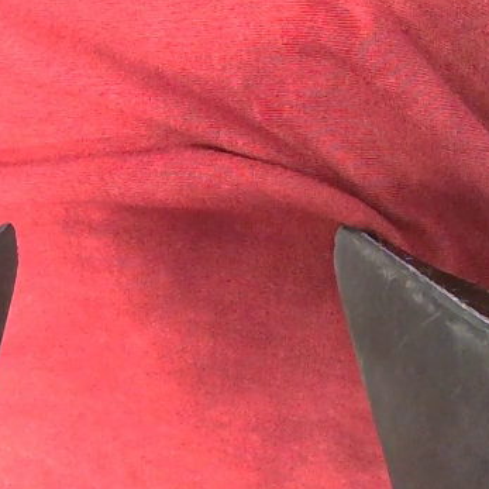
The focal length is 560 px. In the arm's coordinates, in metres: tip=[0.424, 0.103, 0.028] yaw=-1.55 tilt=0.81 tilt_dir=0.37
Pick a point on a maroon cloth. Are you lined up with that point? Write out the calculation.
Maroon cloth: at (179, 51)
Where the gripper would land if lowered vertically: (195, 226)
Gap right in the image ≈ -0.004 m
Gap up in the image ≈ 0.051 m
Image right, in the arm's axes = (cos(yaw), sin(yaw)) = (cos(-1.55), sin(-1.55)) = (0.021, -1.000)
Image up, in the arm's axes = (-sin(yaw), cos(yaw)) = (1.000, 0.021)
Move = gap right × image right + gap up × image up = -0.004 × (0.021, -1.000) + 0.051 × (1.000, 0.021) = (0.051, 0.005) m
Goal = tip + move = (0.424, 0.103) + (0.051, 0.005) = (0.475, 0.108) m
Distance to move = √(0.051² + 0.005²) = 0.051 m
Lined up (within 0.02 m)? 0.051 ≥ 0.02, so no
